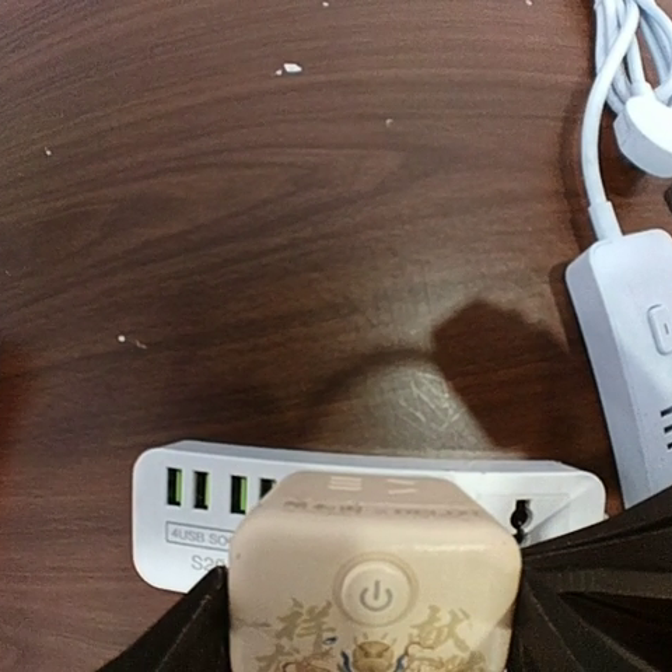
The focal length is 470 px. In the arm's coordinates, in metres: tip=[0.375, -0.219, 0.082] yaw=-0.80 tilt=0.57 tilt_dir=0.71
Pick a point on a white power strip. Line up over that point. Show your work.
White power strip: pixel (188, 520)
Where the gripper would land: (371, 593)
Gap right in the image ≈ -0.057 m
Gap up in the image ≈ 0.005 m
Image right, in the arm's axes = (cos(yaw), sin(yaw)) = (cos(-0.80), sin(-0.80)) = (0.697, -0.717)
Image up, in the arm's axes = (-sin(yaw), cos(yaw)) = (0.717, 0.697)
Move = gap right × image right + gap up × image up = -0.057 × (0.697, -0.717) + 0.005 × (0.717, 0.697) = (-0.036, 0.044) m
Target = tip + move = (0.375, -0.219) + (-0.036, 0.044) = (0.339, -0.175) m
Length of the move = √((-0.036)² + 0.044²) = 0.057 m
Lined up before moving (within 0.02 m)? 0.057 ≥ 0.02, so no
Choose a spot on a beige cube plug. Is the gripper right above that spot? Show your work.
Beige cube plug: pixel (375, 574)
Where the gripper would land: (371, 593)
Gap right in the image ≈ 0.001 m
Gap up in the image ≈ 0.011 m
Image right, in the arm's axes = (cos(yaw), sin(yaw)) = (cos(-0.80), sin(-0.80)) = (0.697, -0.717)
Image up, in the arm's axes = (-sin(yaw), cos(yaw)) = (0.717, 0.697)
Move = gap right × image right + gap up × image up = 0.001 × (0.697, -0.717) + 0.011 × (0.717, 0.697) = (0.009, 0.007) m
Target = tip + move = (0.375, -0.219) + (0.009, 0.007) = (0.384, -0.212) m
Length of the move = √(0.009² + 0.007²) = 0.011 m
Lined up (within 0.02 m)? 0.011 < 0.02, so yes
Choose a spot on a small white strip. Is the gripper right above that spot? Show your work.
Small white strip: pixel (655, 352)
Where the gripper would land: (371, 593)
Gap right in the image ≈ 0.107 m
Gap up in the image ≈ 0.061 m
Image right, in the arm's axes = (cos(yaw), sin(yaw)) = (cos(-0.80), sin(-0.80)) = (0.697, -0.717)
Image up, in the arm's axes = (-sin(yaw), cos(yaw)) = (0.717, 0.697)
Move = gap right × image right + gap up × image up = 0.107 × (0.697, -0.717) + 0.061 × (0.717, 0.697) = (0.118, -0.034) m
Target = tip + move = (0.375, -0.219) + (0.118, -0.034) = (0.493, -0.253) m
Length of the move = √(0.118² + (-0.034)²) = 0.123 m
Lined up (within 0.02 m)? 0.123 ≥ 0.02, so no
